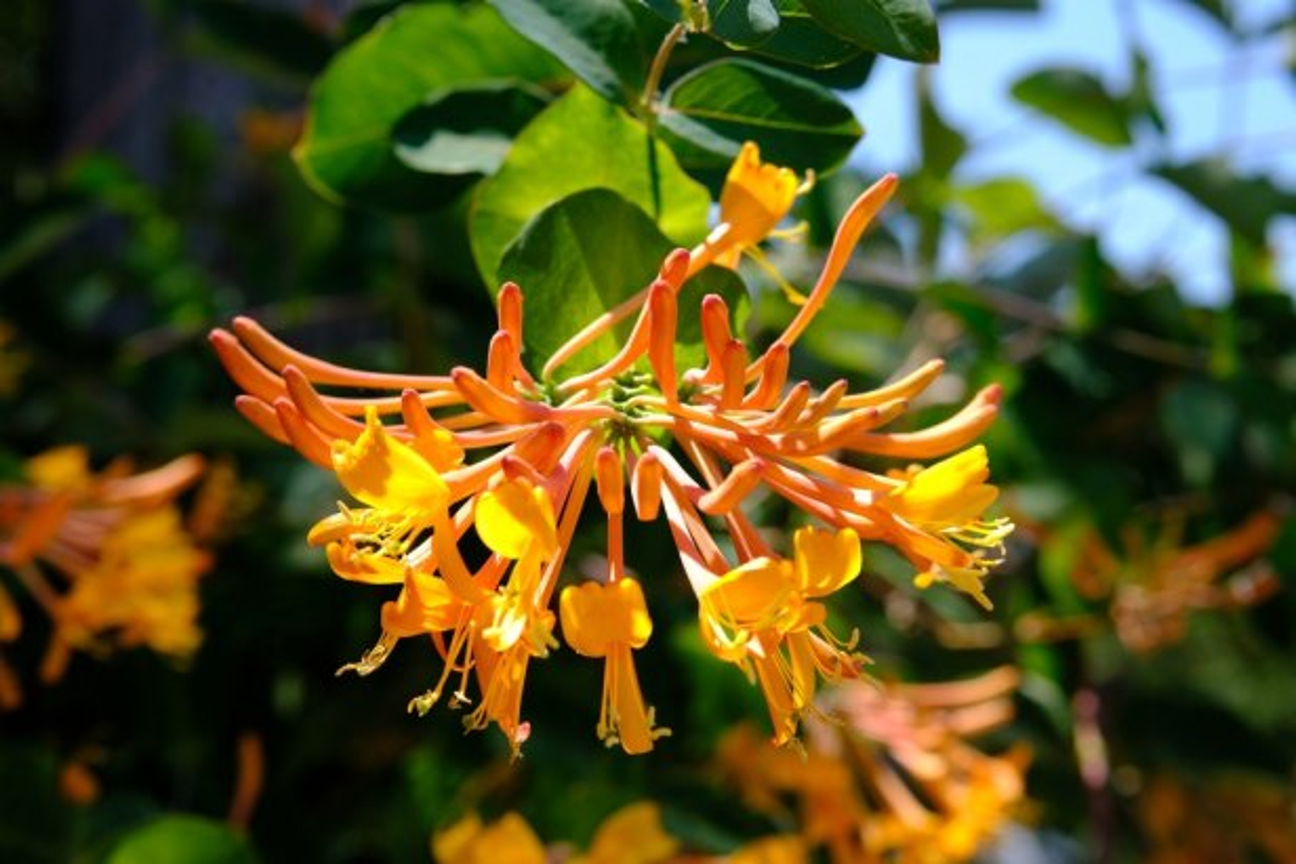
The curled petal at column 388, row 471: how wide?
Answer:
around 1 cm
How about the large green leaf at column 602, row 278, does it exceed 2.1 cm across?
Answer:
yes
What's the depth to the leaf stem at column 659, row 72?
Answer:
around 35 cm
